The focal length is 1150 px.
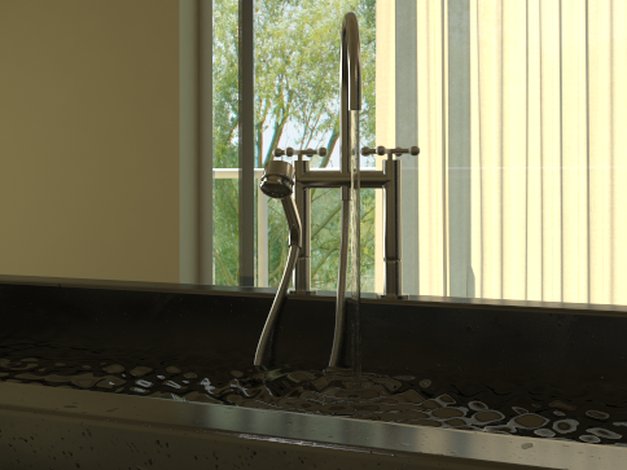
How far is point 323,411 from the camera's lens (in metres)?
1.58

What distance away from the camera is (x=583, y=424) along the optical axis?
1.51 metres

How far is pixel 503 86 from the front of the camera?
157 inches

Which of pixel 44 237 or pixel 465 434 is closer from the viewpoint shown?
pixel 465 434

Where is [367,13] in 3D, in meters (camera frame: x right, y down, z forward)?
(0.21, -0.85, 4.40)

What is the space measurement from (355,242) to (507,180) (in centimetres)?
238

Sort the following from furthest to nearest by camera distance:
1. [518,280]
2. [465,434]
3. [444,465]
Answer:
[518,280] > [465,434] > [444,465]

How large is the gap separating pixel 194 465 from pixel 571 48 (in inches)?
127

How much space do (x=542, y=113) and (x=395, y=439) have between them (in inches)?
125

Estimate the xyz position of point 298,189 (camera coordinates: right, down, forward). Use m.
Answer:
(-0.03, -0.08, 1.97)

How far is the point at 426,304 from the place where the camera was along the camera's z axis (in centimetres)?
186

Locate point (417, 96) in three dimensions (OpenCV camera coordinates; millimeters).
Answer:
(369, -493, 4106)

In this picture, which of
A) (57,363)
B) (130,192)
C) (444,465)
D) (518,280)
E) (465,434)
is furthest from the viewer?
(130,192)

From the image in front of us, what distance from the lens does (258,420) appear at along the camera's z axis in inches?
37.3

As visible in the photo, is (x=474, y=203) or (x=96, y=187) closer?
(x=474, y=203)

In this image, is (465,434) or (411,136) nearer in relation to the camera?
(465,434)

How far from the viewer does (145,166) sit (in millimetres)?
4622

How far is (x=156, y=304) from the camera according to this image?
206cm

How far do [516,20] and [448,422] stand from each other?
271cm

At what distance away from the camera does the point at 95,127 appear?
185 inches

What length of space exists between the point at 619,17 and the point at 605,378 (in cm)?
235

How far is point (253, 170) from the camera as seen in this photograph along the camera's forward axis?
182 inches

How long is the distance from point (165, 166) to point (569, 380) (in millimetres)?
3015
